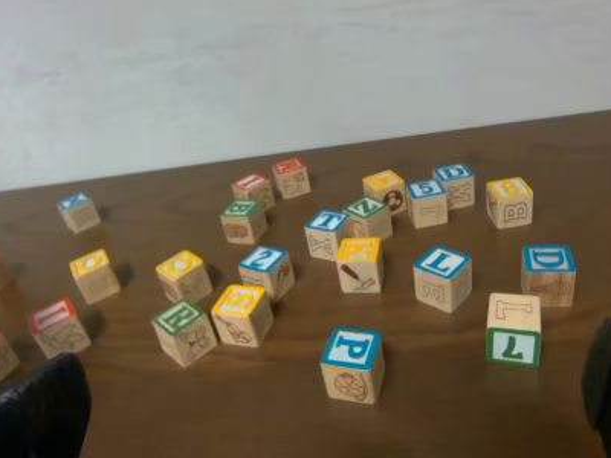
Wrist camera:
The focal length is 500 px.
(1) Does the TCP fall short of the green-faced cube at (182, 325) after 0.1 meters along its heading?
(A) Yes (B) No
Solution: A
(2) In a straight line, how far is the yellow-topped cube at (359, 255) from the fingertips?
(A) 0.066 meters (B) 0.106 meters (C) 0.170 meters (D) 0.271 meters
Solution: D
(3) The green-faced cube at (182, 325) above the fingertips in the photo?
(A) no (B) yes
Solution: B
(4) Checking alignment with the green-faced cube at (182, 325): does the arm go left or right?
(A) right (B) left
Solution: B
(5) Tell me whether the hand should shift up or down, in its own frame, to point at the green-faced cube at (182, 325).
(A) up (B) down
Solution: B
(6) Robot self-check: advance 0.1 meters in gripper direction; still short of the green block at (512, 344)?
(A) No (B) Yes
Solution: B
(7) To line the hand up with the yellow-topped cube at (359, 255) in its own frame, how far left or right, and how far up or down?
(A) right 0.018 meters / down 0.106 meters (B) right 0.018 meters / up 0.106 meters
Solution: A
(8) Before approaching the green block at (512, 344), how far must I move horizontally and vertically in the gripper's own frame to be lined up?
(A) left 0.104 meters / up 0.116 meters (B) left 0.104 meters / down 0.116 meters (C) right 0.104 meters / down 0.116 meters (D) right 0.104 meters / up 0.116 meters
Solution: C
